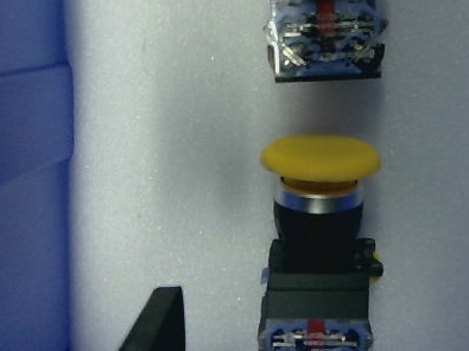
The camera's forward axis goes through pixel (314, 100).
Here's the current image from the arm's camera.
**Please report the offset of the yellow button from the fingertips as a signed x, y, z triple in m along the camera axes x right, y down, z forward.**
[-0.015, -0.040, 0.013]

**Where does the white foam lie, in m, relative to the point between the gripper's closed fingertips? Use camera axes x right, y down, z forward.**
[-0.060, -0.056, 0.035]

